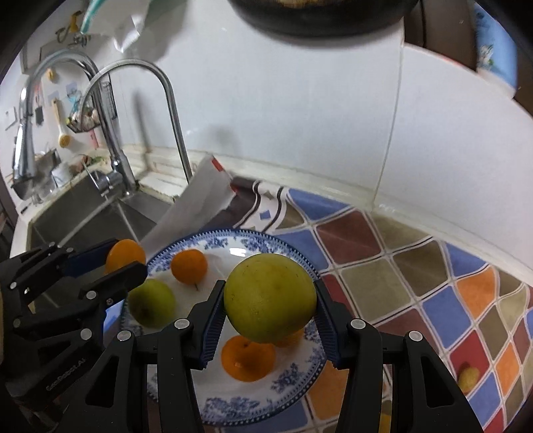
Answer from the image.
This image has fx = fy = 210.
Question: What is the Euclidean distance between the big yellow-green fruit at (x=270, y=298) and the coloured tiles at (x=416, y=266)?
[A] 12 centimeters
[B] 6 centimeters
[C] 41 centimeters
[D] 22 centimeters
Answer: [D]

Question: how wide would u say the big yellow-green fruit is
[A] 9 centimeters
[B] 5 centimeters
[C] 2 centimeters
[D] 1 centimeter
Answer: [B]

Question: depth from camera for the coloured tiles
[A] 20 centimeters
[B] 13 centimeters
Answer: [A]

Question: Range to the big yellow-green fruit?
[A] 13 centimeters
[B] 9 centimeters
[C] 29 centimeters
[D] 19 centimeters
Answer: [B]

